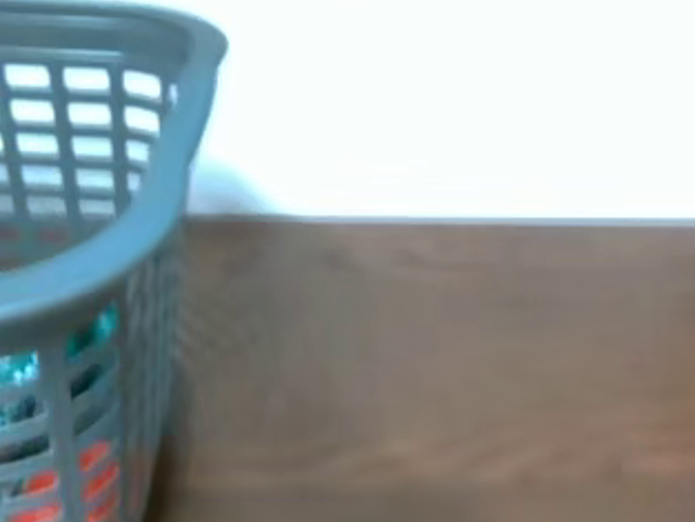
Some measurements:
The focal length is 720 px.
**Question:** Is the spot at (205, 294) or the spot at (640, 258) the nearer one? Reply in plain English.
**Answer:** The spot at (205, 294) is nearer the lens.

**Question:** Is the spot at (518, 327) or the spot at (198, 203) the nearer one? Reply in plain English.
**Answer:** The spot at (518, 327) is nearer the lens.

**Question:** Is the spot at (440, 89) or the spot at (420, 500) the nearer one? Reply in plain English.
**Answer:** The spot at (420, 500) is nearer the lens.

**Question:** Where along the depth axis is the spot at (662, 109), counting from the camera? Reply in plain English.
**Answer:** 75.4 centimeters or so.

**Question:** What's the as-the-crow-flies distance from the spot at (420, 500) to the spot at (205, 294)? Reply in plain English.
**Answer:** Close to 28.1 centimeters.

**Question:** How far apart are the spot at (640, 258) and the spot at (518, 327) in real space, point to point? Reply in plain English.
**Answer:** About 19.7 centimeters.

